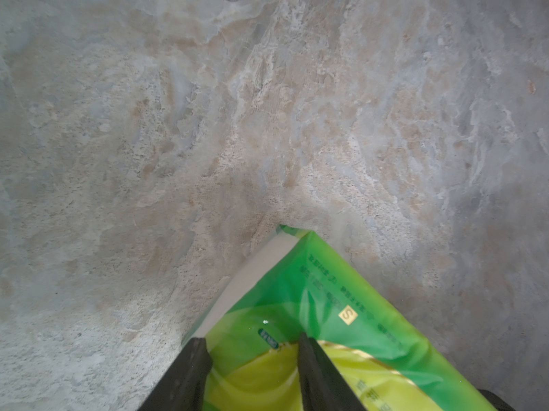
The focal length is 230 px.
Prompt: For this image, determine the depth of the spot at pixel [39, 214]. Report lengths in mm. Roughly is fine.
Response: approximately 112 mm

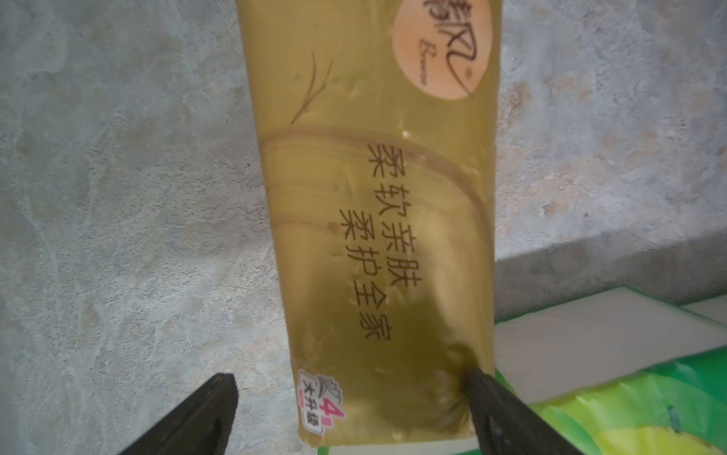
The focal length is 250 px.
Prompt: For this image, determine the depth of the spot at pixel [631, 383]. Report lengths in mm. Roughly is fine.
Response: approximately 100 mm

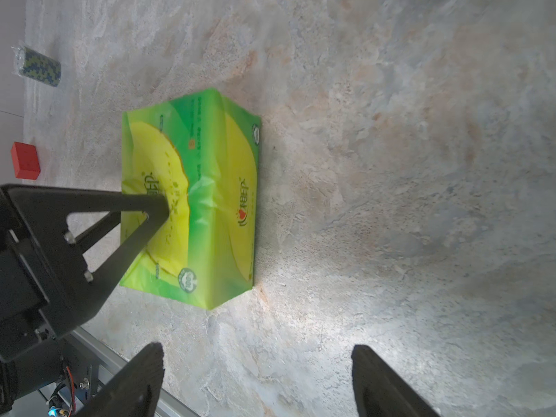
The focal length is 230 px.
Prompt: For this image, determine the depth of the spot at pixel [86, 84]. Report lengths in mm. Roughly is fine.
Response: approximately 348 mm

